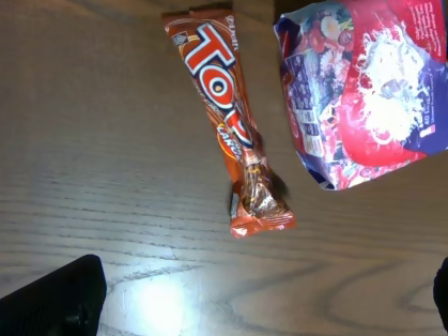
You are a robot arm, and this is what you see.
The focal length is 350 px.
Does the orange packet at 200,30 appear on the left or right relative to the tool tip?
left
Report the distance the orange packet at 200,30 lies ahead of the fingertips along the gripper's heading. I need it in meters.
0.176
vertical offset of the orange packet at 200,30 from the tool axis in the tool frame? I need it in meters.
up: 0.043
